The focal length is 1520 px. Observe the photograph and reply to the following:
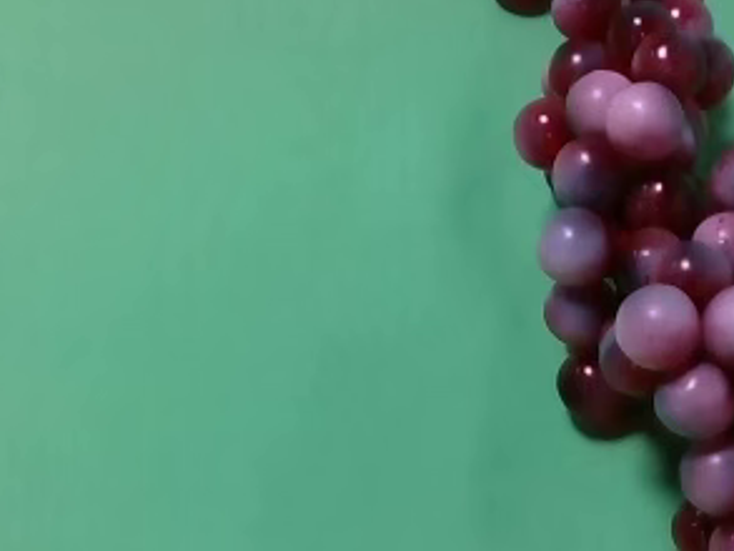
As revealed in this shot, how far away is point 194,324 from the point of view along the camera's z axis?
0.327m

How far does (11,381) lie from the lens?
0.319 metres

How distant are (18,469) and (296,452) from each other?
55 mm

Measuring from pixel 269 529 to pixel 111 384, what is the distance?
1.91 inches

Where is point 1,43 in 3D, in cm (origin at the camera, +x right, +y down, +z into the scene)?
(-8.8, -5.5, 37.8)

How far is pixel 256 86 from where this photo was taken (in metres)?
0.369

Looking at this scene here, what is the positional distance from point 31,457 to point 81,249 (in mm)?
53

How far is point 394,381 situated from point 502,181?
0.060 metres

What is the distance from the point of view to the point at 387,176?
352 millimetres

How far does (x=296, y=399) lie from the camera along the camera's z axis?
316 millimetres

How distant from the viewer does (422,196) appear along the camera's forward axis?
0.349 metres

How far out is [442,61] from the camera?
374 millimetres

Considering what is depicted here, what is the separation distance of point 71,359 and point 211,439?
36 mm

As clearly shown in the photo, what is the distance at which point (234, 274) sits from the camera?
335 millimetres

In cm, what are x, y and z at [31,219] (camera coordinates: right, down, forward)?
(-7.4, -1.2, 34.5)

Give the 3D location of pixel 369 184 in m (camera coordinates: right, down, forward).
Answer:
(0.001, -0.021, 0.351)

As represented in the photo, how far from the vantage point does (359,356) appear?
1.058 ft

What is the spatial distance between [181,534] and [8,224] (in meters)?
0.088
